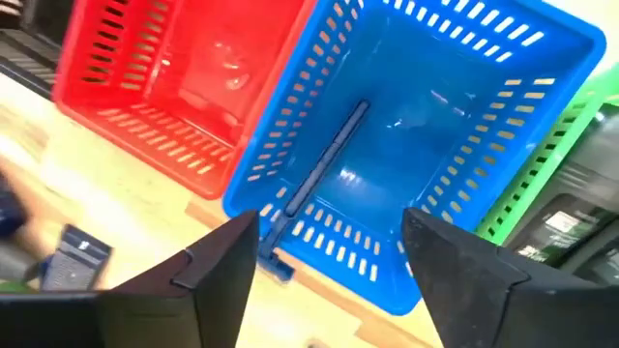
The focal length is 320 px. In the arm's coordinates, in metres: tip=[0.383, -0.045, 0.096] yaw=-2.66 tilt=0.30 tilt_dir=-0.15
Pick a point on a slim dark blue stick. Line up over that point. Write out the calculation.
Slim dark blue stick: at (325, 162)
Where the gripper would land: (363, 175)
Gap right in the image ≈ -0.019 m
Gap up in the image ≈ 0.012 m
Image right, in the arm's axes = (cos(yaw), sin(yaw)) = (cos(-2.66), sin(-2.66)) = (-0.886, -0.463)
Image up, in the arm's axes = (-sin(yaw), cos(yaw)) = (0.463, -0.886)
Move = gap right × image right + gap up × image up = -0.019 × (-0.886, -0.463) + 0.012 × (0.463, -0.886) = (0.022, -0.002) m
Goal = tip + move = (0.383, -0.045) + (0.022, -0.002) = (0.405, -0.047) m
Length of the move = √(0.022² + (-0.002)²) = 0.022 m
Lined up before moving (within 0.02 m)? 0.022 ≥ 0.02, so no
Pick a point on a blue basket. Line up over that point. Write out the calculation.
Blue basket: at (503, 115)
Where the gripper would land: (363, 175)
Gap right in the image ≈ 0.072 m
Gap up in the image ≈ 0.039 m
Image right, in the arm's axes = (cos(yaw), sin(yaw)) = (cos(-2.66), sin(-2.66)) = (-0.886, -0.463)
Image up, in the arm's axes = (-sin(yaw), cos(yaw)) = (0.463, -0.886)
Move = gap right × image right + gap up × image up = 0.072 × (-0.886, -0.463) + 0.039 × (0.463, -0.886) = (-0.046, -0.068) m
Goal = tip + move = (0.383, -0.045) + (-0.046, -0.068) = (0.337, -0.113) m
Length of the move = √((-0.046)² + (-0.068)²) = 0.082 m
Lined up before moving (within 0.02 m)? 0.082 ≥ 0.02, so no
